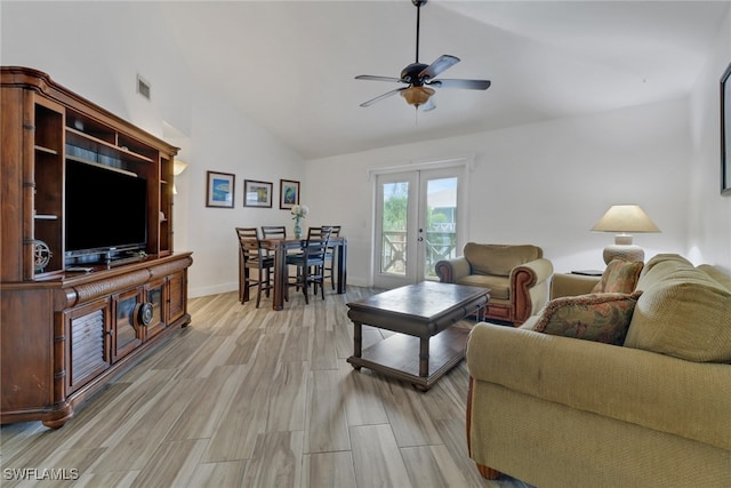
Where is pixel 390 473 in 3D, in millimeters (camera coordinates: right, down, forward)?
(105, 985, 1431)

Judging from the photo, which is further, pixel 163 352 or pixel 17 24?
pixel 163 352

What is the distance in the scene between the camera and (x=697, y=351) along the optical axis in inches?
40.6

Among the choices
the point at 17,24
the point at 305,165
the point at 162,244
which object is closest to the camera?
the point at 17,24

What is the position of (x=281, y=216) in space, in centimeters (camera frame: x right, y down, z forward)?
(-152, -50, 605)

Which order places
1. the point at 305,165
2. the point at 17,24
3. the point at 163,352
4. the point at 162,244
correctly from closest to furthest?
the point at 17,24, the point at 163,352, the point at 162,244, the point at 305,165

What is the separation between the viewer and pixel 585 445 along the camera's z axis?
3.74 feet

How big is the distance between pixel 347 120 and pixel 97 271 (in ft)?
12.0

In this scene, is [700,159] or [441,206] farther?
[441,206]

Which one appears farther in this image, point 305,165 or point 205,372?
point 305,165

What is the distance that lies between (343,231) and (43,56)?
14.2 feet

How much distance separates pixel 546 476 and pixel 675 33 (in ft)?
9.82

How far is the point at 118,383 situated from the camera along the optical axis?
221 cm

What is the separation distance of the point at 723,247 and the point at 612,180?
1765 mm

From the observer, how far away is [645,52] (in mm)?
2611

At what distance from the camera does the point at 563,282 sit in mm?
2938

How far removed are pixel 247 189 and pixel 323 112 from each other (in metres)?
1.80

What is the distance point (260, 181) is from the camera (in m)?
5.65

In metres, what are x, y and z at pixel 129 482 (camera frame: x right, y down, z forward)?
(-0.96, 0.97, 1.36)

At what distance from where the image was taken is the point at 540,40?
2.81 metres

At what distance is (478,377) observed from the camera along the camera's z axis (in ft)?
4.42

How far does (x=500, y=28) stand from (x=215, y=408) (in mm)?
3507

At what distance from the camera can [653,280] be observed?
152 cm
